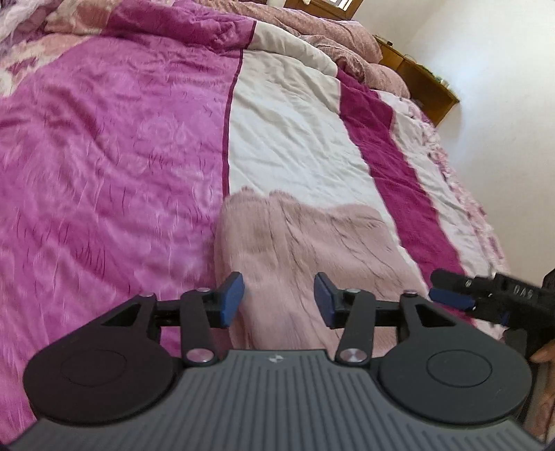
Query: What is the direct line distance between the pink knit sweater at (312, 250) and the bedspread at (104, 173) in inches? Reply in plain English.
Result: The distance is about 9.1 inches.
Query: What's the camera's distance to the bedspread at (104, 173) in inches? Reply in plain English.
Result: I'd say 9.0 inches.
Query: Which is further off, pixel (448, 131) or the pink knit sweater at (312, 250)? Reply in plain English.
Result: It's pixel (448, 131).
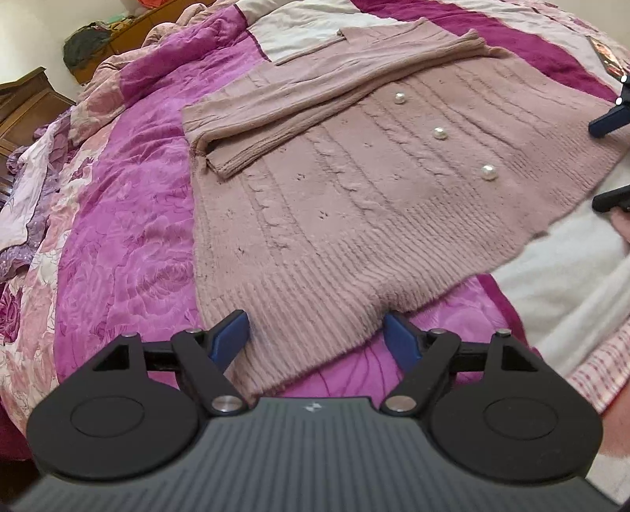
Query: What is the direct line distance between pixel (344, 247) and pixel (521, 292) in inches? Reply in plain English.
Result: The distance is about 4.5 inches.
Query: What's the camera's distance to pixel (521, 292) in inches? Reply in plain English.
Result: I'd say 5.2 inches.
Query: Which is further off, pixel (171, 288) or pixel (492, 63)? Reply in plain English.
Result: It's pixel (492, 63).
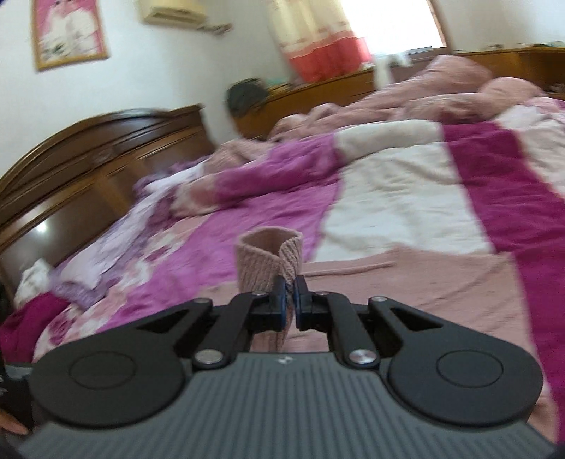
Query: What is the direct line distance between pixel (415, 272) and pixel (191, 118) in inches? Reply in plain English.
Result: The distance is about 80.8 inches.
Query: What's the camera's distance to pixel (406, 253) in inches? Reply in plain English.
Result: I'd say 12.9 inches.
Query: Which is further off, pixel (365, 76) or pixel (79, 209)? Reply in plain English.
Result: It's pixel (365, 76).
